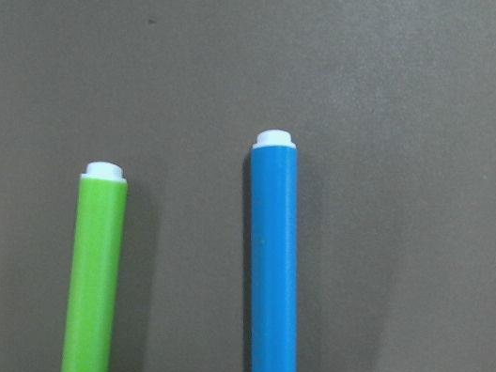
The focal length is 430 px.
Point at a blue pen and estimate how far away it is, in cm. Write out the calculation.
Pixel: (273, 159)
Endpoints: (252, 290), (295, 290)
Span in pixels = 295 - 252 = 43 px
Actual span: about 1.5 cm
Depth = focal length * actual span / span in pixels = 430 * 1.5 / 43 = 15.0 cm
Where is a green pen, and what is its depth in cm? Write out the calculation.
Pixel: (102, 185)
Endpoints: (68, 305), (113, 309)
Span in pixels = sqrt((113 - 68)^2 + (309 - 305)^2) = 45 px
Actual span: about 1.5 cm
Depth = focal length * actual span / span in pixels = 430 * 1.5 / 45 = 14.3 cm
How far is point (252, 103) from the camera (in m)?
0.16
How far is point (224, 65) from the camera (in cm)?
15.9
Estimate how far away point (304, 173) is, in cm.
16.0
